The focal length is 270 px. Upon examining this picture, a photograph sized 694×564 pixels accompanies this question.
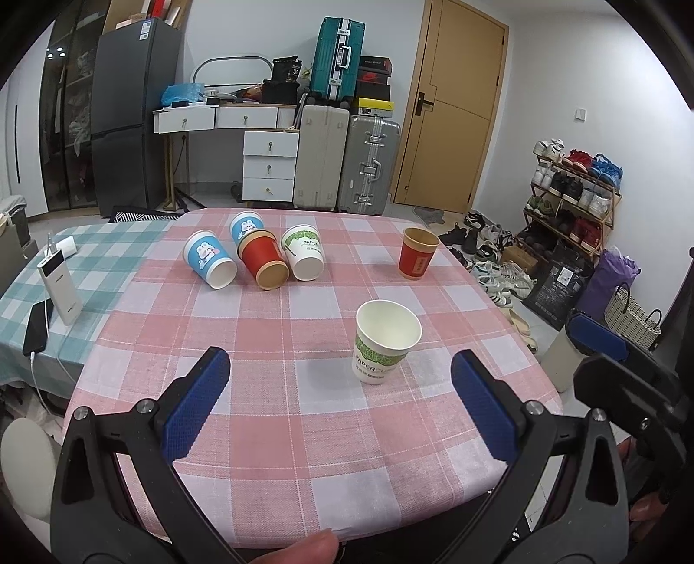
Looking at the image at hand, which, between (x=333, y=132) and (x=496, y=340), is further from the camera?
(x=333, y=132)

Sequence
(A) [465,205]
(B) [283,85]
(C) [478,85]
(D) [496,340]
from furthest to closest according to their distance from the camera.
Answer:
1. (A) [465,205]
2. (C) [478,85]
3. (B) [283,85]
4. (D) [496,340]

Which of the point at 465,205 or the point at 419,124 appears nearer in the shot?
the point at 419,124

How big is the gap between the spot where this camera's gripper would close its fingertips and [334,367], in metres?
0.21

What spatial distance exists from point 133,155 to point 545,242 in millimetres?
2965

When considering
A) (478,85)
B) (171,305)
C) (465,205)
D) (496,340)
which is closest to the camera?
(171,305)

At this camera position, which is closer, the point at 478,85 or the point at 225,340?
the point at 225,340

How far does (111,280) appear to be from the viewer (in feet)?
1.56

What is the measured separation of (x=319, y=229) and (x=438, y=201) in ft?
7.45

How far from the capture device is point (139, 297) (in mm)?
349

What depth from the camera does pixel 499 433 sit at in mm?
67

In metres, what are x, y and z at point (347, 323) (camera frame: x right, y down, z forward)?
(0.010, 0.075, 0.392)

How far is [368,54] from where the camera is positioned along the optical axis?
1.64 metres

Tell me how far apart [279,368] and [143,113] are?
6.174 ft

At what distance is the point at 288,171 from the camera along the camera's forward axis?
1.66 meters

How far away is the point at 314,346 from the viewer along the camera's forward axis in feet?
1.13

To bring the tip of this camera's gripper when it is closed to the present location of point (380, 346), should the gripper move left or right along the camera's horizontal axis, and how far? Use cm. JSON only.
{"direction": "right", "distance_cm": 4.0}

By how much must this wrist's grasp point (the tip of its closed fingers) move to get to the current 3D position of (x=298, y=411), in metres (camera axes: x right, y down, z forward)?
(-0.046, 0.116, 0.133)

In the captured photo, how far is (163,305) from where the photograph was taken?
0.35m

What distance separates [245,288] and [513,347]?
1.557 feet

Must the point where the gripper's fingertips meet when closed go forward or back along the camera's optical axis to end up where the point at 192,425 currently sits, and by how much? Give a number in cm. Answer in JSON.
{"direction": "back", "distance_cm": 5.9}

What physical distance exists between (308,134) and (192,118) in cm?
76.5

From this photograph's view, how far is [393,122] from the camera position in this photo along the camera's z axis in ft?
5.19

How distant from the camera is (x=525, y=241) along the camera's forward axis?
166.6 centimetres

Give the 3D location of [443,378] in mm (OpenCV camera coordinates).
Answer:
(140, 143, 324)

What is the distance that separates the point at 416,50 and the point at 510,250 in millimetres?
1867

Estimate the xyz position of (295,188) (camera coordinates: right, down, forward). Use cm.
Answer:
(-30.5, -57.4, 173.3)
